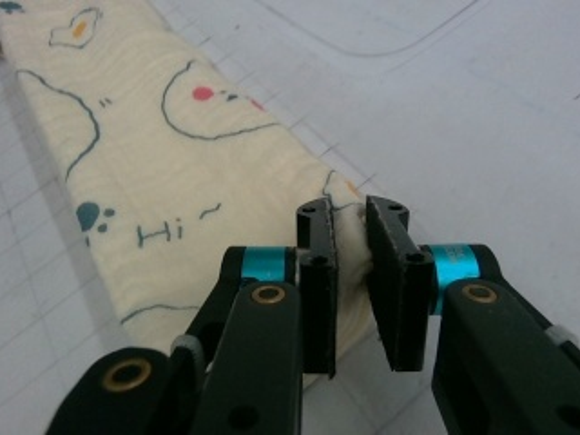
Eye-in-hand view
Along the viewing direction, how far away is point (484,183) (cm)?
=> roughly 12.0 cm
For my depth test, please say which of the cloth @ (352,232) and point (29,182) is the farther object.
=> point (29,182)
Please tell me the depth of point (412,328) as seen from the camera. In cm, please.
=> roughly 7.5 cm
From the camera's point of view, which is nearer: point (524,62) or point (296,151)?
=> point (296,151)
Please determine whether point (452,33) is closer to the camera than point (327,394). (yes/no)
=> no
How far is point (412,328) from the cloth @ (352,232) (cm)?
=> roughly 2.9 cm
